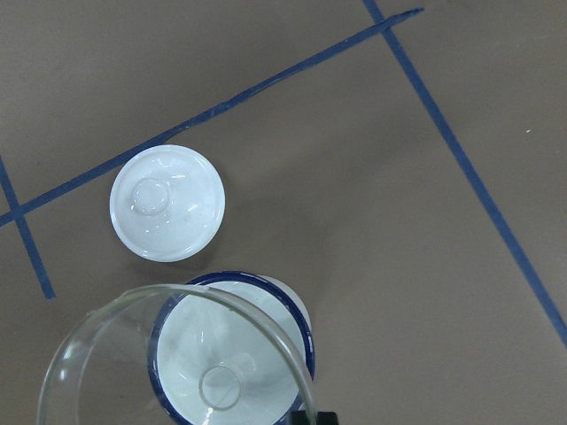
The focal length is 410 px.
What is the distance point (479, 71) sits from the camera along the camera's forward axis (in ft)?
1.214

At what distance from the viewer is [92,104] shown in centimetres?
40.6

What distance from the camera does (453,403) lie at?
33.9cm

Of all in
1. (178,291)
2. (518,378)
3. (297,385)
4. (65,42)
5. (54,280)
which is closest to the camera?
(297,385)

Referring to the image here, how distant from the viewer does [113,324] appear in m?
0.226

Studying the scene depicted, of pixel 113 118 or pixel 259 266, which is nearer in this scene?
pixel 259 266

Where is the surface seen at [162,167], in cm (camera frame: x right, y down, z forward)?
(-10.7, -4.2, 36.4)

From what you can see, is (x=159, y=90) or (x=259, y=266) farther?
(x=159, y=90)

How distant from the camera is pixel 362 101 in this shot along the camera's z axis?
1.237 ft

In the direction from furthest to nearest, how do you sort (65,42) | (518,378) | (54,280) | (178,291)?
(65,42), (54,280), (518,378), (178,291)

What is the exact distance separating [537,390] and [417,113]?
25.3 centimetres

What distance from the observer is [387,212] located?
14.29 inches

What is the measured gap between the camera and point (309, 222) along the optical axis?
0.369 m

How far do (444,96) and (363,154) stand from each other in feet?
0.294

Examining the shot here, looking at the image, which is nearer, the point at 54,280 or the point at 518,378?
the point at 518,378

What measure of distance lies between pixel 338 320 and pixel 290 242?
80 mm

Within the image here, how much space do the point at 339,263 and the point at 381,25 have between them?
0.225 meters

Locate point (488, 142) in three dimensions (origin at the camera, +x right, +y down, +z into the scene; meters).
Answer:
(0.179, -0.063, 0.361)

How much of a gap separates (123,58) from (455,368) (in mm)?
419

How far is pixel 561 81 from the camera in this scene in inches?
14.23

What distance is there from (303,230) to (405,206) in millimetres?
92

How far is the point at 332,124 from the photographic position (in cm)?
37.8

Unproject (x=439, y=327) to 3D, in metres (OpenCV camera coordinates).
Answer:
(0.131, 0.095, 0.347)
